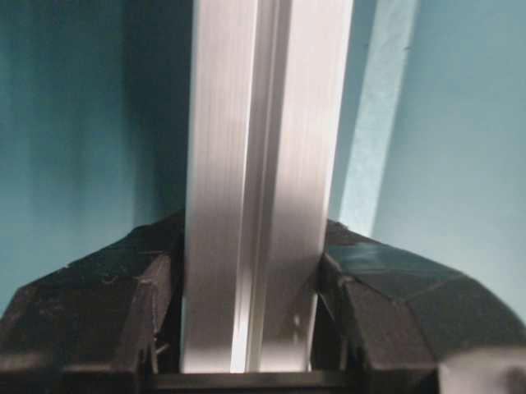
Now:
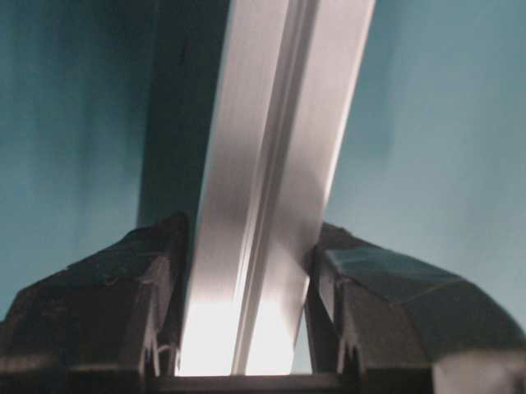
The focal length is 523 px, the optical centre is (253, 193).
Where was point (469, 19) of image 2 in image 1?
out of view
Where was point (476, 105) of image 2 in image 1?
out of view
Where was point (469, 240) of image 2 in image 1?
out of view
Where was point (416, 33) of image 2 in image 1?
out of view
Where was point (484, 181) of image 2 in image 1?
out of view
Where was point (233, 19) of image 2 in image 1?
out of view
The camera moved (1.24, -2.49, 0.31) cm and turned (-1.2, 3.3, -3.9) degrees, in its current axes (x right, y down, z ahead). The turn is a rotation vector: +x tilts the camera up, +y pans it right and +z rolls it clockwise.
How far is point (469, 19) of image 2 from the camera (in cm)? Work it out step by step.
Match in image 1: out of view, so can't triangulate
Estimated depth ~ 14.9 cm
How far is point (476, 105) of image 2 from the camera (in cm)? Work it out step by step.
Match in image 1: out of view, so can't triangulate
Estimated depth ~ 15.6 cm
